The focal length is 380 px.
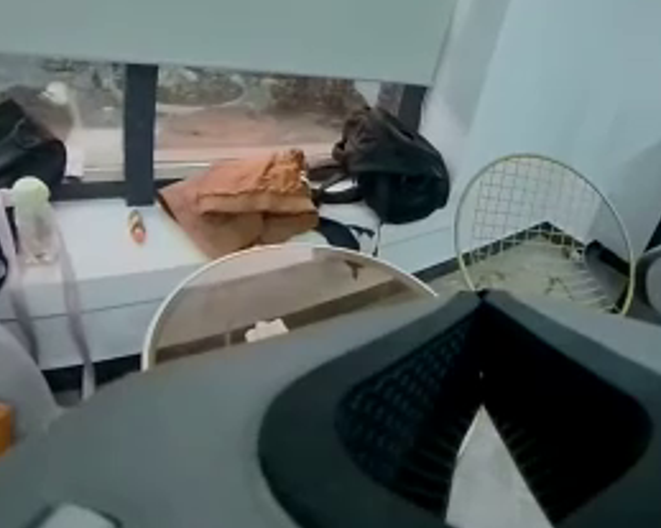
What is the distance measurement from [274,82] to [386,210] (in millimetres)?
573

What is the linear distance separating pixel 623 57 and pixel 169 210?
2038mm

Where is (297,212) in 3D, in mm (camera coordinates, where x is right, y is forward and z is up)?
(-89, 1085, 132)

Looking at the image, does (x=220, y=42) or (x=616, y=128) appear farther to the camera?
(x=616, y=128)

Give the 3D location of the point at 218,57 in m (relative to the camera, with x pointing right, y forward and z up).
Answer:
(-0.302, 0.890, 0.466)

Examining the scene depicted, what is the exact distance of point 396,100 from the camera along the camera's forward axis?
135.9cm

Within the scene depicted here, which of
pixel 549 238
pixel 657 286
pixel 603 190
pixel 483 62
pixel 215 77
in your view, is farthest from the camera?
pixel 549 238

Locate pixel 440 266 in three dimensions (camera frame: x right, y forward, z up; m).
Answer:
(0.442, 1.627, -0.025)

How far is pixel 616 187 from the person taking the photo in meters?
1.638

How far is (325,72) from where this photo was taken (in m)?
1.033

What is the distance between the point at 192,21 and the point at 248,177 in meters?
0.426

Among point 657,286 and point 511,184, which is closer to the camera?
point 657,286

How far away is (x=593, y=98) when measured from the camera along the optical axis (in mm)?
1438

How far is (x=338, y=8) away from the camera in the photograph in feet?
2.996

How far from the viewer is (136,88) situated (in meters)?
0.902

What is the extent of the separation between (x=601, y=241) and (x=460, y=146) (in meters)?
1.201

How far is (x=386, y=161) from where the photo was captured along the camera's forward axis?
105.6 cm

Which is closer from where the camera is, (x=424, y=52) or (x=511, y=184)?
(x=424, y=52)

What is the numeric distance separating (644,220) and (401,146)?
4.824ft

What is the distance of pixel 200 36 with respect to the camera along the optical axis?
2.759ft

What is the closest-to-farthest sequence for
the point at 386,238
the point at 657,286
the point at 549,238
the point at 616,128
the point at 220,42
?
the point at 657,286
the point at 220,42
the point at 386,238
the point at 616,128
the point at 549,238

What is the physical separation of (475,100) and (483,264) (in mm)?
868

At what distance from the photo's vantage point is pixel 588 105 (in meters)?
1.435
